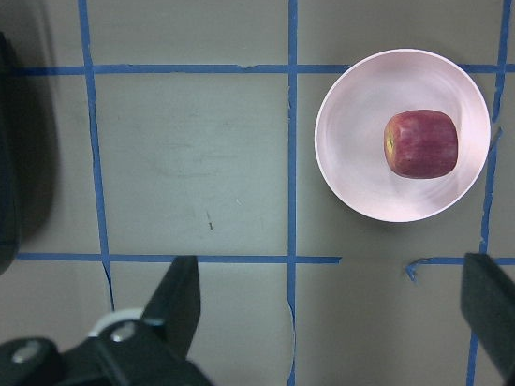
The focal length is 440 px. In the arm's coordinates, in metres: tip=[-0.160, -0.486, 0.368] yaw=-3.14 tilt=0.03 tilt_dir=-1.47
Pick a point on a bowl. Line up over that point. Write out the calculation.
Bowl: at (389, 83)
Where the gripper would land: (316, 141)
Offset right in the picture ≈ 0.084 m
Offset up in the picture ≈ 0.062 m
Picture right, in the arm's axes = (cos(yaw), sin(yaw)) = (cos(-3.14), sin(-3.14)) = (-1.000, -0.002)
Picture up, in the arm's axes = (-sin(yaw), cos(yaw)) = (0.002, -1.000)
Move = offset right · picture right + offset up · picture up = 0.084 · (-1.000, -0.002) + 0.062 · (0.002, -1.000) = (-0.084, -0.062) m
New position = tip + move = (-0.160, -0.486) + (-0.084, -0.062) = (-0.244, -0.548) m
Length of the move = √((-0.084)² + (-0.062)²) = 0.104 m
Lined up already (within 0.02 m)? 0.104 ≥ 0.02, so no
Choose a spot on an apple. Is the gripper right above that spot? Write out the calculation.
Apple: at (419, 137)
Where the gripper would land: (316, 141)
Offset right in the picture ≈ 0.105 m
Offset up in the picture ≈ 0.009 m
Picture right, in the arm's axes = (cos(yaw), sin(yaw)) = (cos(-3.14), sin(-3.14)) = (-1.000, -0.002)
Picture up, in the arm's axes = (-sin(yaw), cos(yaw)) = (0.002, -1.000)
Move = offset right · picture right + offset up · picture up = 0.105 · (-1.000, -0.002) + 0.009 · (0.002, -1.000) = (-0.105, -0.009) m
New position = tip + move = (-0.160, -0.486) + (-0.105, -0.009) = (-0.265, -0.495) m
Length of the move = √((-0.105)² + (-0.009)²) = 0.105 m
Lined up (within 0.02 m)? 0.105 ≥ 0.02, so no
